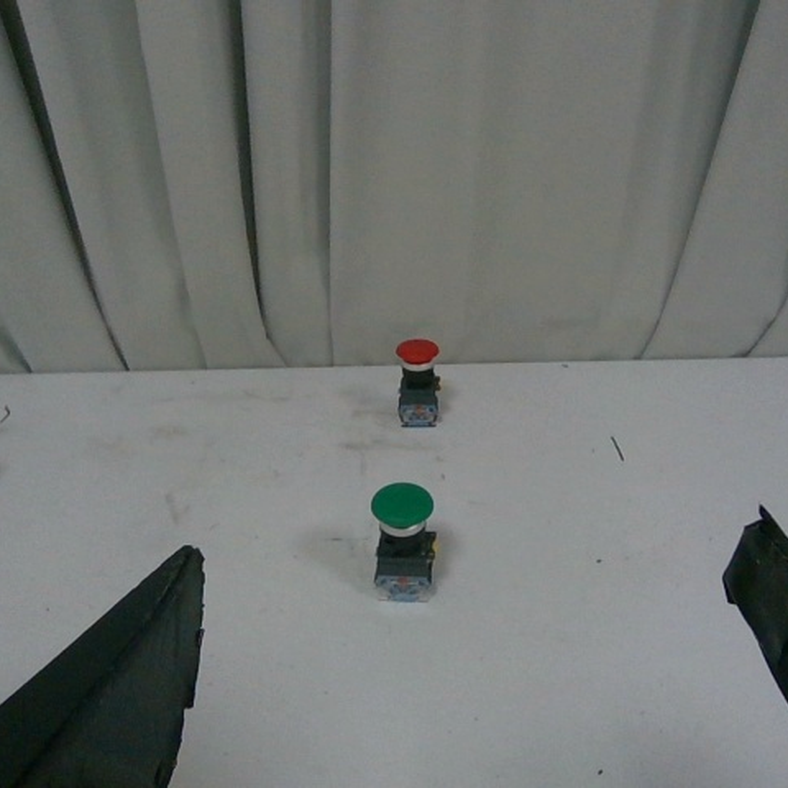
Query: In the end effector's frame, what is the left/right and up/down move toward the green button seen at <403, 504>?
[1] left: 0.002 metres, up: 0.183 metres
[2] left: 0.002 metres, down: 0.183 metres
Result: [2] left: 0.002 metres, down: 0.183 metres
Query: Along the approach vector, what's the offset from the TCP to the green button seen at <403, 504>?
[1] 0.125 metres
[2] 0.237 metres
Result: [2] 0.237 metres
